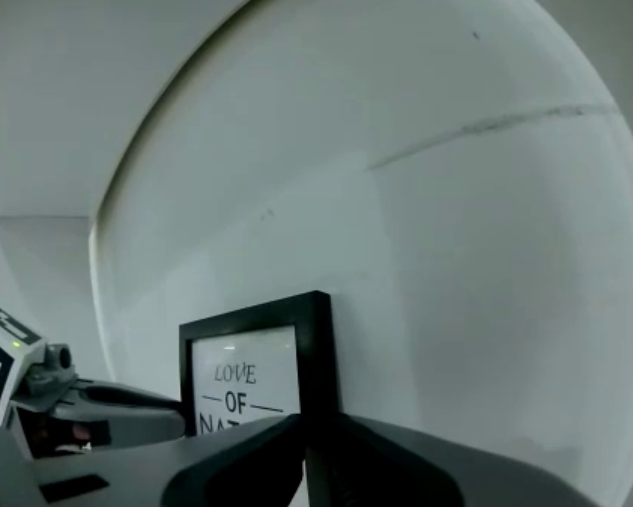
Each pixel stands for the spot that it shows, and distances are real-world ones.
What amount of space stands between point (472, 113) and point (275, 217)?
0.112 m

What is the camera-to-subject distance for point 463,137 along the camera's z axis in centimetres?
8.3

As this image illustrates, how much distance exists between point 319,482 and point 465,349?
0.341 feet

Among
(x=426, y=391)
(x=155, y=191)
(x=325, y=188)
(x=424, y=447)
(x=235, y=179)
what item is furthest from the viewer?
(x=155, y=191)

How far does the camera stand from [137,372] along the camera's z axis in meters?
0.286

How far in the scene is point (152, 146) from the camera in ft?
0.880

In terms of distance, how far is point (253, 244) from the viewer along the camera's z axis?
5.72 inches

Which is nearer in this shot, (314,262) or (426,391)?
(426,391)

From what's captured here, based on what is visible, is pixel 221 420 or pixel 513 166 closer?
pixel 513 166

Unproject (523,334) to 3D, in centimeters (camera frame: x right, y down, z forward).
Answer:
(7.9, 2.7, 6.4)

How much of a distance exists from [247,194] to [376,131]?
3.54 inches

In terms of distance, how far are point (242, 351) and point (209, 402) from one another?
0.184 ft

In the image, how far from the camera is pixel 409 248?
9.3cm

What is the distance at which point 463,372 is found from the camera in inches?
2.90

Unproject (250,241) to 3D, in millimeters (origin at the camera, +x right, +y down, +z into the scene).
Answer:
(-43, -8, 147)

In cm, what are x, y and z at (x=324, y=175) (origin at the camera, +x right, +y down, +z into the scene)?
(0.4, -4.1, 12.0)

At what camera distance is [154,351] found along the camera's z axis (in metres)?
0.243

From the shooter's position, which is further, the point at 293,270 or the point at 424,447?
the point at 293,270

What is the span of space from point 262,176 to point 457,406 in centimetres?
16.4

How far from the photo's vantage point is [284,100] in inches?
5.52

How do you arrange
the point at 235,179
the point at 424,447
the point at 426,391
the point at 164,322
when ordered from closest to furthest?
the point at 424,447 → the point at 426,391 → the point at 235,179 → the point at 164,322

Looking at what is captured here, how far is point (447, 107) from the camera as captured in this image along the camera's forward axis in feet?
0.286

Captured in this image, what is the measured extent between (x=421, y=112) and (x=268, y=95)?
108mm
